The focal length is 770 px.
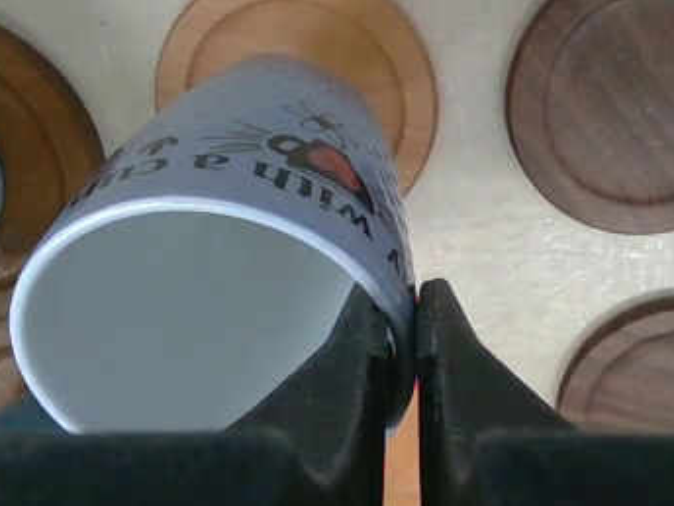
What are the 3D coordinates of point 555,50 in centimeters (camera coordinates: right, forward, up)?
(6.6, 22.5, 6.1)

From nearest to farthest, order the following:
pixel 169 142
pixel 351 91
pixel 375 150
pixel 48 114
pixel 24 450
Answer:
pixel 24 450
pixel 169 142
pixel 375 150
pixel 351 91
pixel 48 114

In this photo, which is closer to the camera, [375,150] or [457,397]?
[457,397]

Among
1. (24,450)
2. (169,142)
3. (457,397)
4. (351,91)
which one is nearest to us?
(24,450)

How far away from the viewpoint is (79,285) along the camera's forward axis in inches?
5.80

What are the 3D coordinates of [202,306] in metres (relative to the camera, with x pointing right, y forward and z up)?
(-0.029, 0.175, -0.012)

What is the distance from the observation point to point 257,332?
0.582ft

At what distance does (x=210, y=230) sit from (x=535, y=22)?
116 mm

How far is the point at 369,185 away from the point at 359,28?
0.333 ft

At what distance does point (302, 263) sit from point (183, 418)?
4.6 centimetres

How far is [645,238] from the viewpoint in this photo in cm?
25.3

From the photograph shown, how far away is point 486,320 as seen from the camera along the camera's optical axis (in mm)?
274

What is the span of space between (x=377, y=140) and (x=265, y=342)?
0.053 metres

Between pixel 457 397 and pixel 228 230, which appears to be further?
pixel 228 230

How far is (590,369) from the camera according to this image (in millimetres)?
270

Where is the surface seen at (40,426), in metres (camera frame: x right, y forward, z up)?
(-0.100, 0.274, -0.058)

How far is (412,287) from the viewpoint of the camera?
13.5cm

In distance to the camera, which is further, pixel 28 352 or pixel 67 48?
pixel 67 48

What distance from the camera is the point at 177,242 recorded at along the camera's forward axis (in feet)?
0.571

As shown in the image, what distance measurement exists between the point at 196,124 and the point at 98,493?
0.369 feet

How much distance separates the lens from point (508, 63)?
235mm

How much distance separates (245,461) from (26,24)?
0.249m

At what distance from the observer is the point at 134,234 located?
0.162m
